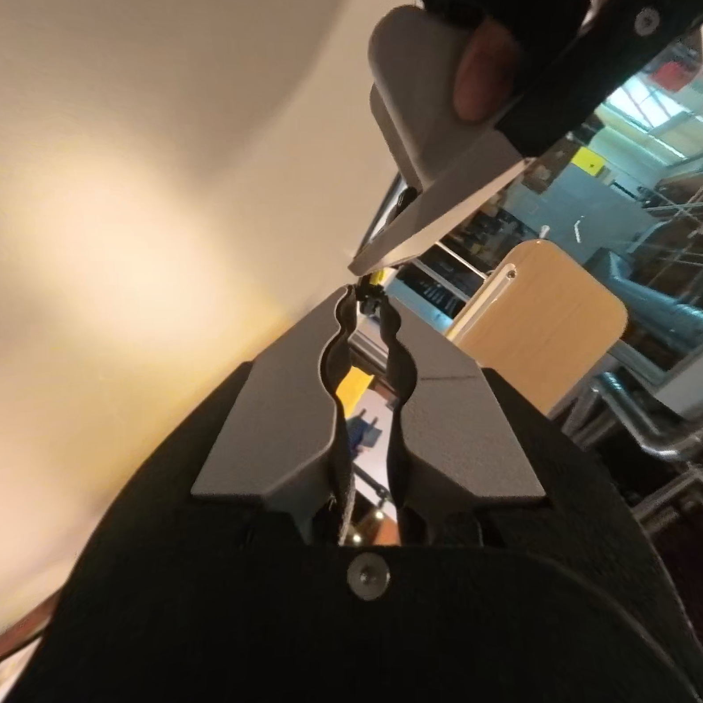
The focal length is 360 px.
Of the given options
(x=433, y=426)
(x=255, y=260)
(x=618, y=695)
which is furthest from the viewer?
(x=255, y=260)

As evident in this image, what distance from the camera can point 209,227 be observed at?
0.18 m

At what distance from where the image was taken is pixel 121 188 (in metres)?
0.12

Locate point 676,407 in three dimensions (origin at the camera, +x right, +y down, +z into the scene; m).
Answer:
(2.350, 0.394, 2.463)

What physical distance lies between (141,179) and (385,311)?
0.10 metres

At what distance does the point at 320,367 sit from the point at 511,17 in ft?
0.34

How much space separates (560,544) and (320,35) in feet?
0.63

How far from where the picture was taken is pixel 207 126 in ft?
0.44

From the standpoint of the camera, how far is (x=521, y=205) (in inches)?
178.24

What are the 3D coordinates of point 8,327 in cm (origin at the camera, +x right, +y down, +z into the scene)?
(-11.7, -0.9, 13.0)

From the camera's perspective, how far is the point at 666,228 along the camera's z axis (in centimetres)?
457.5

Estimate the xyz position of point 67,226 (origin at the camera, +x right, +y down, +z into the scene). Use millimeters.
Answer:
(-92, -42, 120)

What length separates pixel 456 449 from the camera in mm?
73

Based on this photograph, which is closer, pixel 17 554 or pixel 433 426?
pixel 433 426

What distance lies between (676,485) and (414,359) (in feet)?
11.09

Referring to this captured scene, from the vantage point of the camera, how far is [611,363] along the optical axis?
3.30 meters

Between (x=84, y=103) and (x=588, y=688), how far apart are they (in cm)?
15.7

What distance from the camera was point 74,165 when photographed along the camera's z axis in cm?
10.8

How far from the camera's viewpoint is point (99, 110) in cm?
10.3

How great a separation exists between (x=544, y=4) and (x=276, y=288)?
0.24 meters

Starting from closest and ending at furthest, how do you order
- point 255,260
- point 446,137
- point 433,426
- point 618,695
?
point 618,695
point 433,426
point 446,137
point 255,260

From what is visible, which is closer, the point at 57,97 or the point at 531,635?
the point at 531,635
